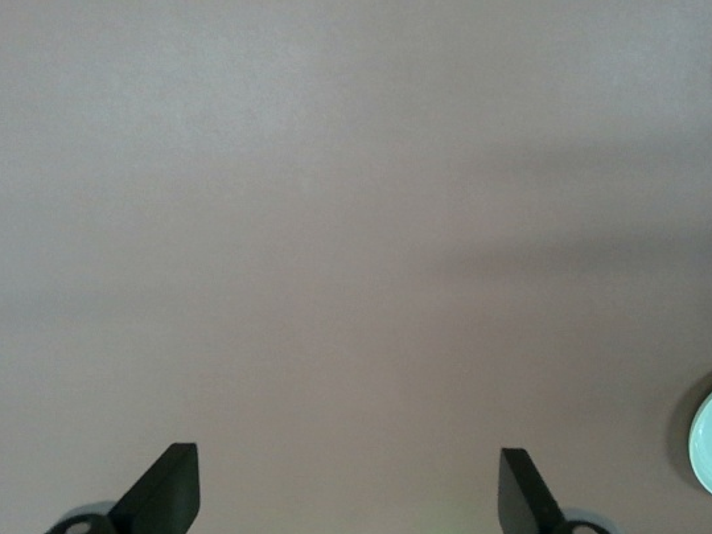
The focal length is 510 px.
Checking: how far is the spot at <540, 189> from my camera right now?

521 mm

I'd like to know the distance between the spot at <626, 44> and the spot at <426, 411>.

441 mm

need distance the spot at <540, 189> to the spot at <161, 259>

414 mm

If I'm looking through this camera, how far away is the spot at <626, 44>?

478 mm

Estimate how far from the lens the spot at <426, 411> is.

603 mm

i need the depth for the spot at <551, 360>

573 mm

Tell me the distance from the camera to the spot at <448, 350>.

579 mm

